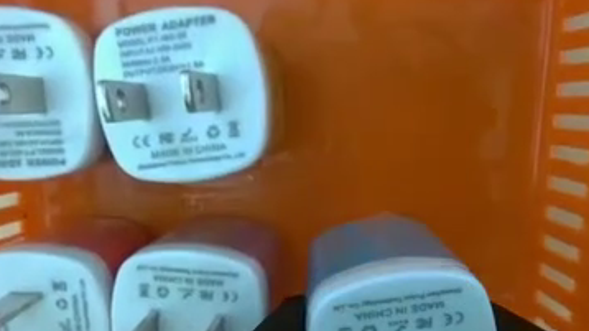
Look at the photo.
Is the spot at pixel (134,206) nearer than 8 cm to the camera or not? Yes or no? no
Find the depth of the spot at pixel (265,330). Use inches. 3.4 in
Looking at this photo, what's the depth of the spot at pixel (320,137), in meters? 0.133 m
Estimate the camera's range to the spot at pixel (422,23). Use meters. 0.128 m
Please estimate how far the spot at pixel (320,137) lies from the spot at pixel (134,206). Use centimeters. 5.0 cm
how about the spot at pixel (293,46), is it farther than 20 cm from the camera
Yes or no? no
